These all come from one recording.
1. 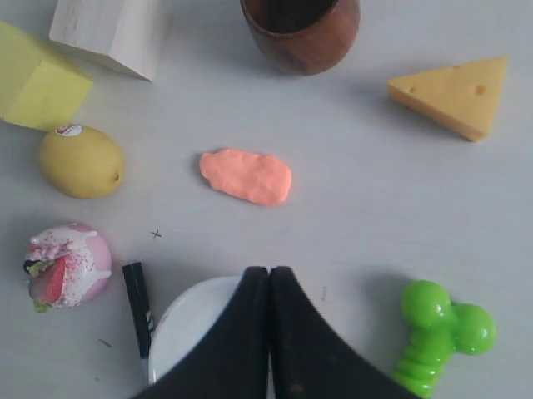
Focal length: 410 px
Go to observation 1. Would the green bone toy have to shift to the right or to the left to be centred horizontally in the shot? Left
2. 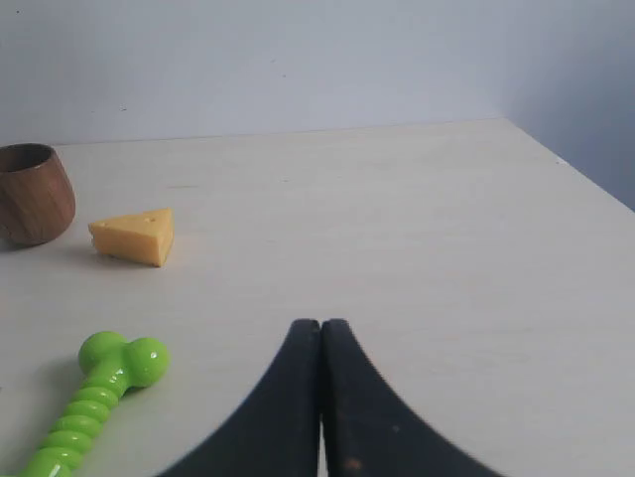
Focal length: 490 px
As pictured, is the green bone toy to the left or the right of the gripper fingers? Left
